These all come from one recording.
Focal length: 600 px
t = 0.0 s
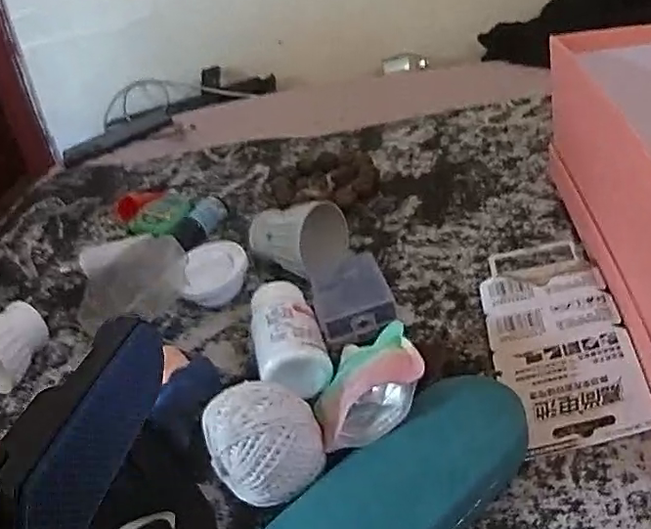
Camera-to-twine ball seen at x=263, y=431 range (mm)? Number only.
291
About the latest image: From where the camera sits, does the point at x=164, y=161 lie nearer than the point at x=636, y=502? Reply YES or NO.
NO.
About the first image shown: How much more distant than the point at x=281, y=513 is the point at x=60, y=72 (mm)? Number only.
654
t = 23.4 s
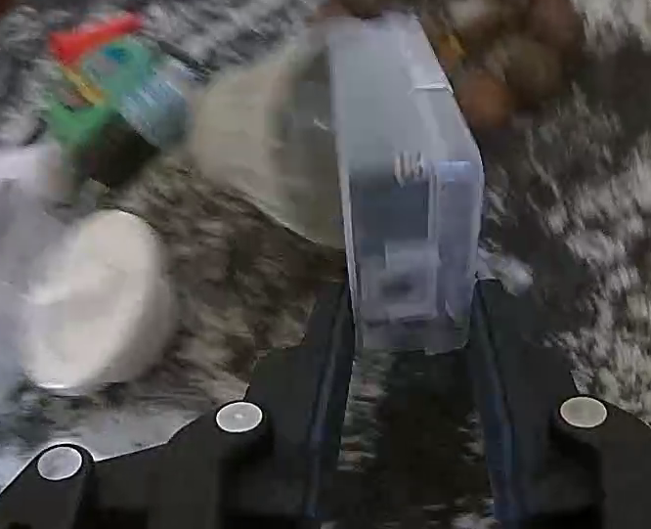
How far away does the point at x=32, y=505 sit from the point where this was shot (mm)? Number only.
67
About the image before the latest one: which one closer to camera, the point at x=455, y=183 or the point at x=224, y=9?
point at x=455, y=183
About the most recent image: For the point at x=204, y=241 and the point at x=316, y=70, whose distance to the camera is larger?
point at x=204, y=241
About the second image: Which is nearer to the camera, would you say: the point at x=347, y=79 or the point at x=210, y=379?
point at x=347, y=79
